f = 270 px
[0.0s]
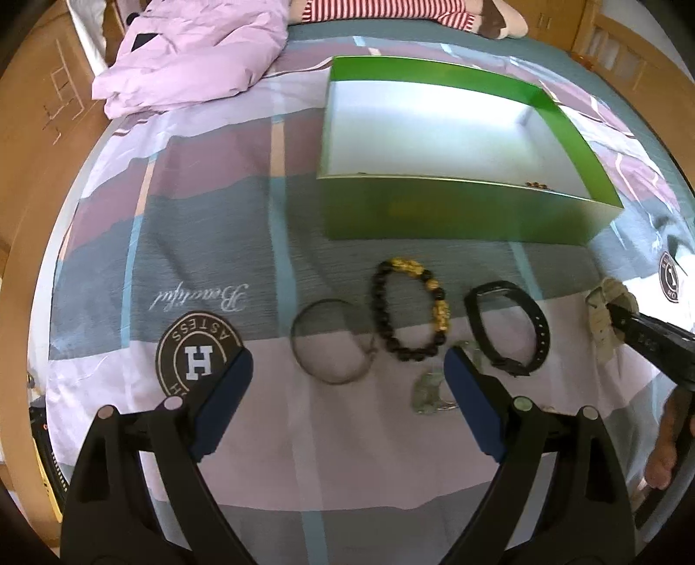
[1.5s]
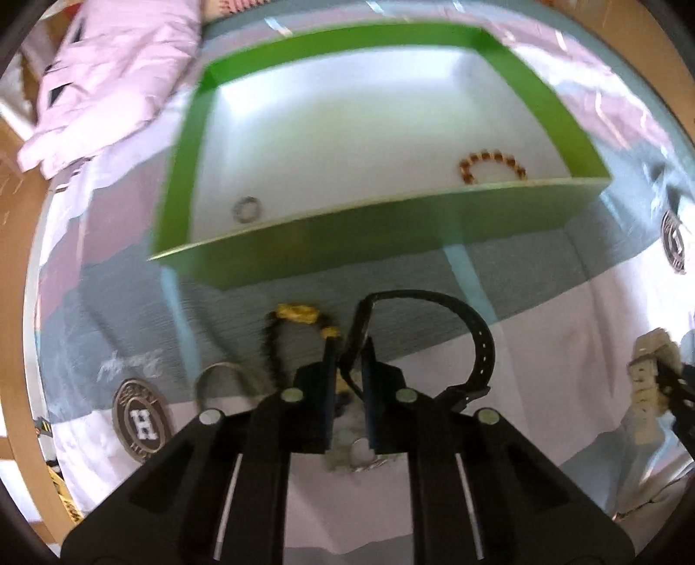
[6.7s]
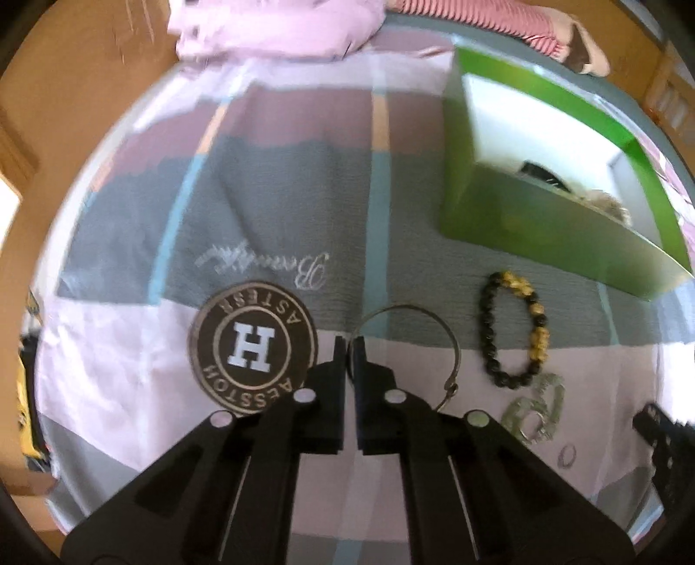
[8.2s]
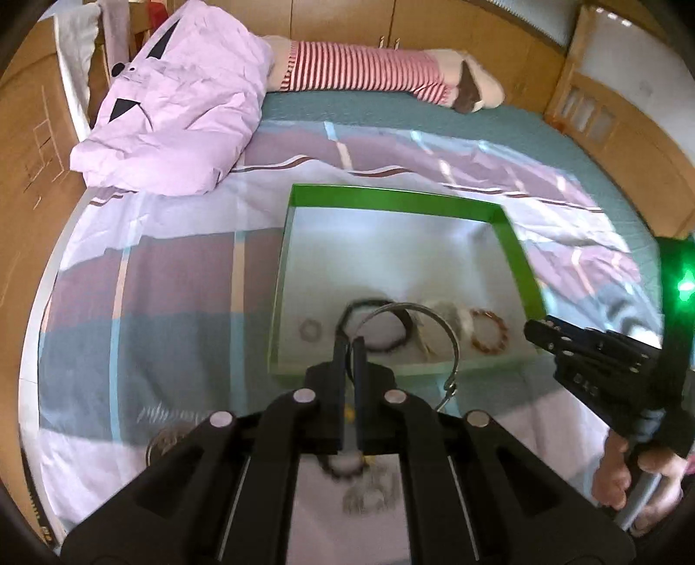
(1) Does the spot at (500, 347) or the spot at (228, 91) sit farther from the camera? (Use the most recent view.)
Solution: spot at (228, 91)
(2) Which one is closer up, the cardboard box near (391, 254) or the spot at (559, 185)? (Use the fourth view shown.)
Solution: cardboard box near (391, 254)
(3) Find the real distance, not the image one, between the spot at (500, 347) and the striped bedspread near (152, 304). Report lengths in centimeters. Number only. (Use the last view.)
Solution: 41.8
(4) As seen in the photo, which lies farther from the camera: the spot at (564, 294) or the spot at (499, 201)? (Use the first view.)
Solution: spot at (564, 294)
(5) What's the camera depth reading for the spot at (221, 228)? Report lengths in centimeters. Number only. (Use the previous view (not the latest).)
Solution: 17.2
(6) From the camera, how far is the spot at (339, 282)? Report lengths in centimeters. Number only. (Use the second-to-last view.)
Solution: 16.2
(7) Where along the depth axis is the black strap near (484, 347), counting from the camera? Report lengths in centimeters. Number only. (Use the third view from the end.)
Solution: 12.3
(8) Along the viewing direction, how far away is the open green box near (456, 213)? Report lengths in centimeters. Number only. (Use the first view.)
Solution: 17.3
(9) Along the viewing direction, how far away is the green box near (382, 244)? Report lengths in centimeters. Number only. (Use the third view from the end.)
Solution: 14.3
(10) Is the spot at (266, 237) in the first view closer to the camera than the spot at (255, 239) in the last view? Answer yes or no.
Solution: yes
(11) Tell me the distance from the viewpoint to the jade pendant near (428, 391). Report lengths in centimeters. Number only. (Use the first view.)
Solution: 16.3
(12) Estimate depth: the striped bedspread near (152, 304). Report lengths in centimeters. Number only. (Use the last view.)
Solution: 25.7
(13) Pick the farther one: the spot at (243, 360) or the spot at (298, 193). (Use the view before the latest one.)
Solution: spot at (298, 193)
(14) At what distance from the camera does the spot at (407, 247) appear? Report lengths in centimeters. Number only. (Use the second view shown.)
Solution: 15.3
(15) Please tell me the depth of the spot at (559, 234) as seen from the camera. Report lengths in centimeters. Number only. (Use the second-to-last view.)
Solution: 12.9
